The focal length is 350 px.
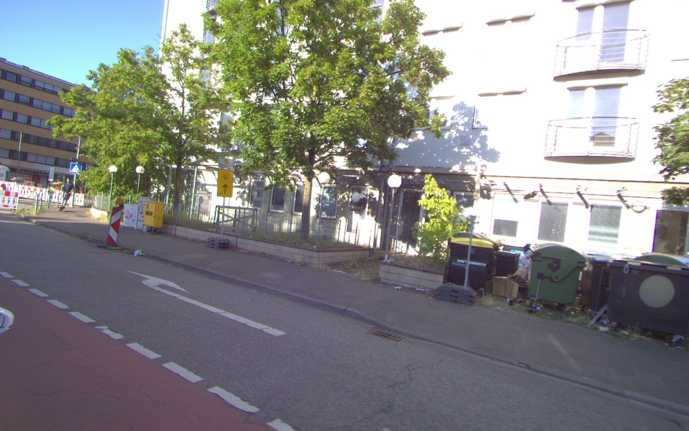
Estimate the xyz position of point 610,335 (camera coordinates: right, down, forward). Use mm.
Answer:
(4832, 1937, 6459)

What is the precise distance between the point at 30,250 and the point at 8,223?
7398 mm

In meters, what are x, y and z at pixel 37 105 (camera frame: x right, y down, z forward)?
(-49.80, -18.60, 57.10)

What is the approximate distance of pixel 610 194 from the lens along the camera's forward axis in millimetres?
11819

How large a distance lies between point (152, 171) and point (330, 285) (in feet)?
54.8

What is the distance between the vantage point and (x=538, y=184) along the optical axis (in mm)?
12906

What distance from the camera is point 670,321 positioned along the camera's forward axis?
20.0ft

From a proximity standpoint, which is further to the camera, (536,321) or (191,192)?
(191,192)

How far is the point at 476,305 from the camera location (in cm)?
786

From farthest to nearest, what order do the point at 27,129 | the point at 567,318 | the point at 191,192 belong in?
the point at 27,129 → the point at 191,192 → the point at 567,318

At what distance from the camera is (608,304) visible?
6.96m

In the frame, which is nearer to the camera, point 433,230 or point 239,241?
point 433,230

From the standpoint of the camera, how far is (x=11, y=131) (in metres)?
54.7

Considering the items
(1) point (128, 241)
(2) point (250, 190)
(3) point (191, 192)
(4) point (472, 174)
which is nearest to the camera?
(1) point (128, 241)

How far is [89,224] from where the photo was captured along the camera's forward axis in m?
16.0

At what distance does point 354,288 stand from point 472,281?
2860mm

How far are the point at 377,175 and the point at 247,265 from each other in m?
8.25

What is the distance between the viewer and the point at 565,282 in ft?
25.2

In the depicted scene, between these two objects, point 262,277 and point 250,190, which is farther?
point 250,190

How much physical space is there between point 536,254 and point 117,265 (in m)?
9.52

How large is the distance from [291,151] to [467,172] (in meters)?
7.39

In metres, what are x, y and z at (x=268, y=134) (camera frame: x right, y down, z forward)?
(-2.31, -2.59, 10.54)

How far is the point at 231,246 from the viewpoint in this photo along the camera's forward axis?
12453 millimetres
